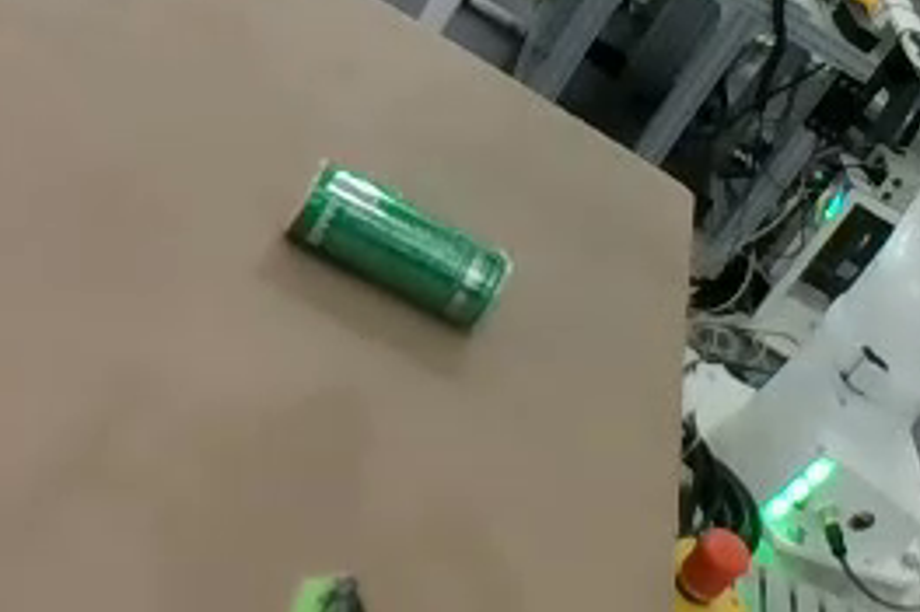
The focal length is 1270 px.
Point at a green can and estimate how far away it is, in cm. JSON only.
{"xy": [355, 222], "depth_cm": 73.8}
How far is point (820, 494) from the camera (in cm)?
98.4
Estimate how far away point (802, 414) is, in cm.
99.1
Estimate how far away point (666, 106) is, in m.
2.666
